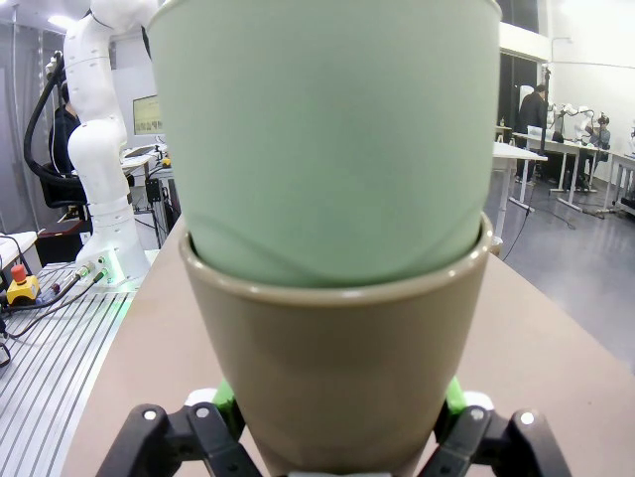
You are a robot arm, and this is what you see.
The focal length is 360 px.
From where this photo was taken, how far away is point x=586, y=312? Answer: 1.811 meters
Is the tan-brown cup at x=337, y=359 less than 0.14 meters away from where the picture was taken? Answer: Yes
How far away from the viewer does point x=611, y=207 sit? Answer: 3.557 meters
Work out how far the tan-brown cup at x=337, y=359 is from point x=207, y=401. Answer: 0.054 meters
